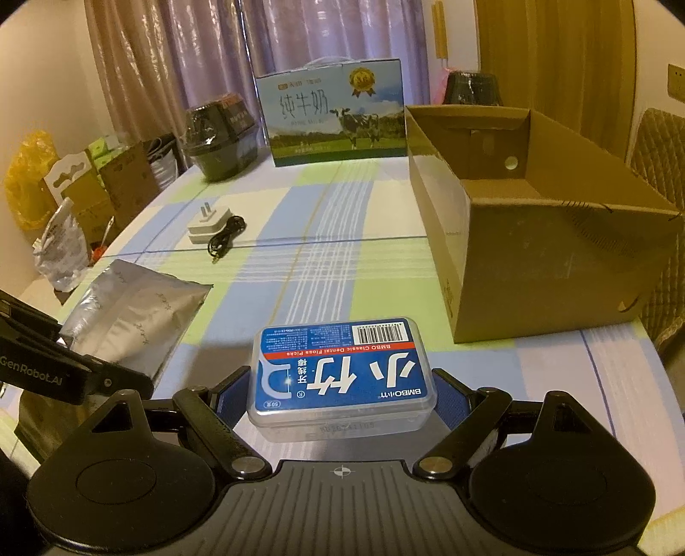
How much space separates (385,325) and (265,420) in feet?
0.221

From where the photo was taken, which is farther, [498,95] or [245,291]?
[498,95]

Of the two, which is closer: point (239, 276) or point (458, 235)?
point (458, 235)

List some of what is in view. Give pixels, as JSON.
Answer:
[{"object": "clear plastic floss-pick box", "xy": [343, 372]}]

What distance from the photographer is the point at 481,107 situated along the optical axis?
1.286 feet

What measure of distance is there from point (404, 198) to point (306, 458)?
380 millimetres

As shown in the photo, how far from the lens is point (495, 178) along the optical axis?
0.469 metres

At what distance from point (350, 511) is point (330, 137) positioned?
2.068ft

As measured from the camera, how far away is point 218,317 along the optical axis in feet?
1.054

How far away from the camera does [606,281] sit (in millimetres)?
196

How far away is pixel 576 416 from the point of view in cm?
6.6

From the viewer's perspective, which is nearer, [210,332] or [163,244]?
[210,332]

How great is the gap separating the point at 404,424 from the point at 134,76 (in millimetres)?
2111

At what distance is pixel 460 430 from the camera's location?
70 millimetres

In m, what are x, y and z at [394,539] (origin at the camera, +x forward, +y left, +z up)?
(0.039, -0.008, -0.038)

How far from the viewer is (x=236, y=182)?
0.605 m

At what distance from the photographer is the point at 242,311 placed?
0.324 meters

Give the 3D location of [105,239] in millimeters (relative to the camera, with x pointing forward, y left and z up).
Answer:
(1011, 940, 226)
